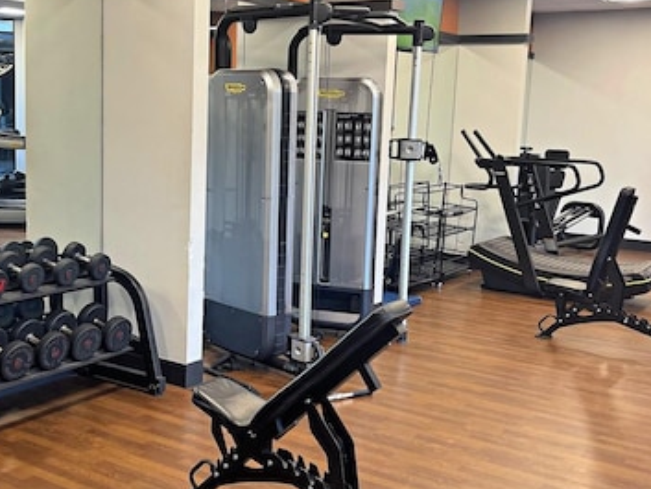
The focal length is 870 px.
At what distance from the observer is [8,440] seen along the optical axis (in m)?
3.94

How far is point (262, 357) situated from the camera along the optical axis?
5153 mm

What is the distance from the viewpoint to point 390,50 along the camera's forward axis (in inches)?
247

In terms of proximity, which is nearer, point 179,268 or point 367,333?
point 367,333

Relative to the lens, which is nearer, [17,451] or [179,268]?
[17,451]

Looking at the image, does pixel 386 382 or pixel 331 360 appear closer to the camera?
pixel 331 360

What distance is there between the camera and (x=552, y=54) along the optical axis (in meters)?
11.1

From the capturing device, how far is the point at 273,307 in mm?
5082

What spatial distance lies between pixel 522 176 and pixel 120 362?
4744mm

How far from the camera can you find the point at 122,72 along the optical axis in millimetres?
4766

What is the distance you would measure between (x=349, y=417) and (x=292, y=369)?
726mm

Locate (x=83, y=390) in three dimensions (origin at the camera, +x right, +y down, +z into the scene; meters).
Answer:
(-1.32, 0.80, 4.69)

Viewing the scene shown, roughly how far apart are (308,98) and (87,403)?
206 cm

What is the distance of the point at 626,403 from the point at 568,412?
1.42 ft

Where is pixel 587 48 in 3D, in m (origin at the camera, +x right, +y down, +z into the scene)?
(3.19, -2.39, 10.87)

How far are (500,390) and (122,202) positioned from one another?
244 cm

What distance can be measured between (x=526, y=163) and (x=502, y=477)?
3422 mm

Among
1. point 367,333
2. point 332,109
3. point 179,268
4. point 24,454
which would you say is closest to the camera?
point 367,333

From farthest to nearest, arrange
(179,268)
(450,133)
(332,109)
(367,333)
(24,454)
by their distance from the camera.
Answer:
(450,133), (332,109), (179,268), (24,454), (367,333)

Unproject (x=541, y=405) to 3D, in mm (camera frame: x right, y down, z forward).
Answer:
(1191, 890, 4923)

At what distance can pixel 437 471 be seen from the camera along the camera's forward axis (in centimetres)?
391

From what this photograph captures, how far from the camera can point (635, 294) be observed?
7.27 m

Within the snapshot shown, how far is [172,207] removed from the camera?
15.4ft
